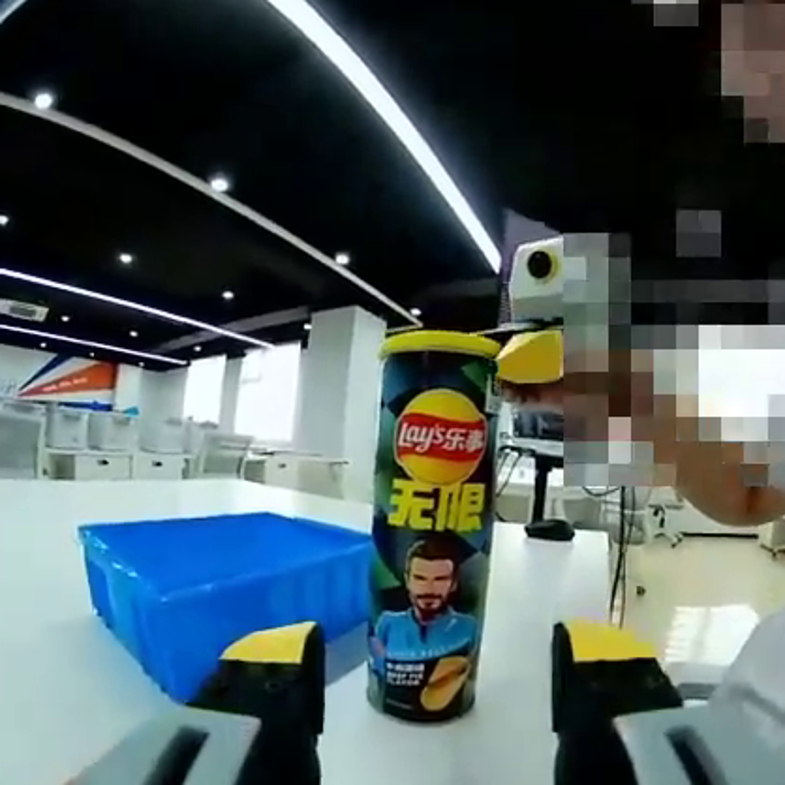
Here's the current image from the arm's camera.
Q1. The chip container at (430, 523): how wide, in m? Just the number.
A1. 0.058

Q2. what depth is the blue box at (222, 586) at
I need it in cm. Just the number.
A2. 17.7

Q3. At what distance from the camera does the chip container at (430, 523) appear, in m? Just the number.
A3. 0.181

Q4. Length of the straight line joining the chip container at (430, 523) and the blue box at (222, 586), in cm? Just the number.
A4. 11.8

